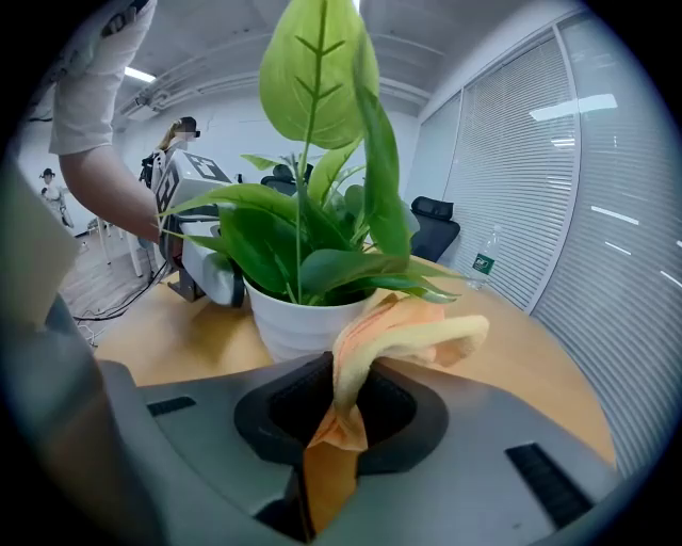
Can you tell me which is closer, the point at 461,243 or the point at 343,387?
the point at 343,387

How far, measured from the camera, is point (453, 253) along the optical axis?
3.619 feet

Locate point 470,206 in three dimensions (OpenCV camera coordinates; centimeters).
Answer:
(92.3, -48.7, 95.3)

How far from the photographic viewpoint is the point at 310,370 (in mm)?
77

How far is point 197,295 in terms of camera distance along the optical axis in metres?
0.152

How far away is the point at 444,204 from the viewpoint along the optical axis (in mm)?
1120

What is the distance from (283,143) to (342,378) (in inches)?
127.05

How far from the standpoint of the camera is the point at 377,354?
0.287 ft

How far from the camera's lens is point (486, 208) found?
80.3 cm

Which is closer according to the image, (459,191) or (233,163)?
(459,191)

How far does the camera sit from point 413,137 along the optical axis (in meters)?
2.009

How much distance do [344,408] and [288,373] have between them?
0.052m

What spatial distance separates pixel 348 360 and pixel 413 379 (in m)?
0.038

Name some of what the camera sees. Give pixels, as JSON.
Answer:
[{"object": "single white flower pot", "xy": [294, 320]}]

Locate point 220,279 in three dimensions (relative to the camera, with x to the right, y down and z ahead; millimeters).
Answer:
(-78, 4, 87)

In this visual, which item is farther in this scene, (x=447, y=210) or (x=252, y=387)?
(x=447, y=210)

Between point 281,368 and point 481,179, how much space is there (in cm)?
144.5

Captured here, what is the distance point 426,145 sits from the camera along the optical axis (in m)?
1.684
